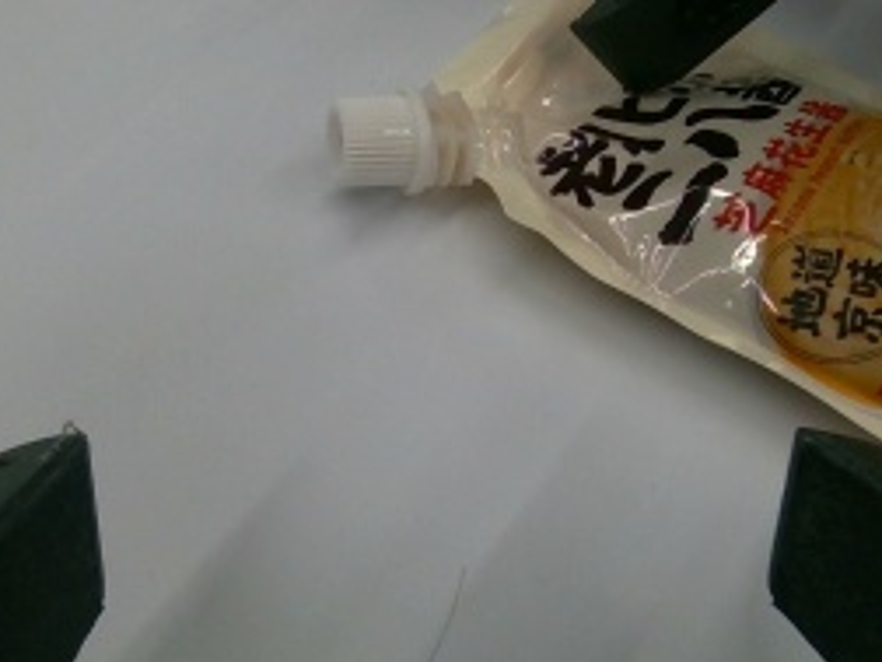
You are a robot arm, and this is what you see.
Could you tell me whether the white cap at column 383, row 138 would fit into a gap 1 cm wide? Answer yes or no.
No.
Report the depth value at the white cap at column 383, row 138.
About 5.9 in.
